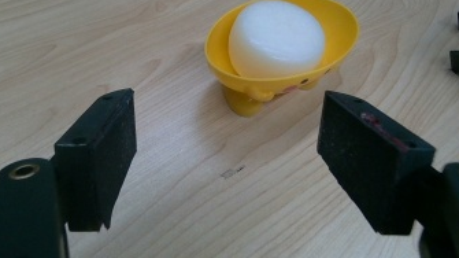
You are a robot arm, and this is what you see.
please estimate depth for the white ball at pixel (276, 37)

7.8 in.

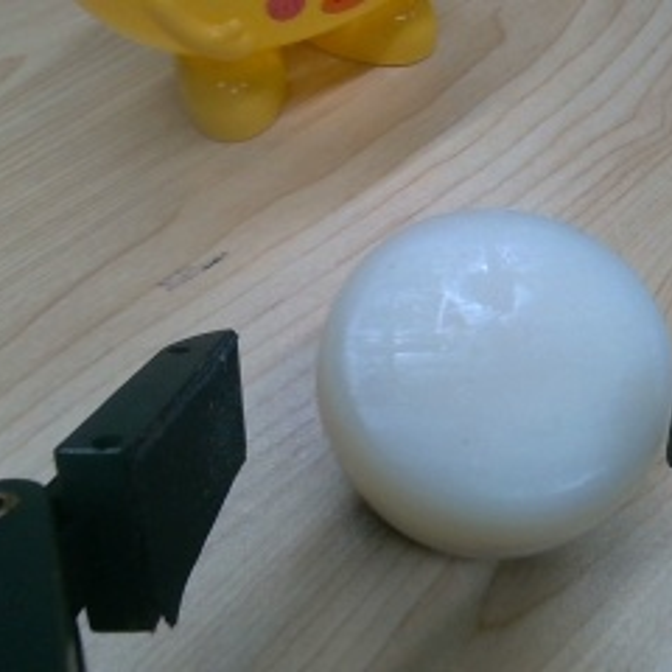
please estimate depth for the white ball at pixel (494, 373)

4.0 in.

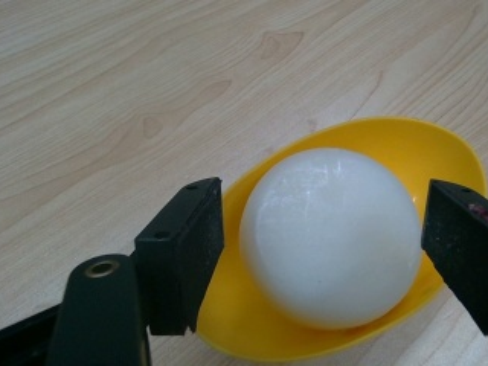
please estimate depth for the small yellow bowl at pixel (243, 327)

4.5 in.

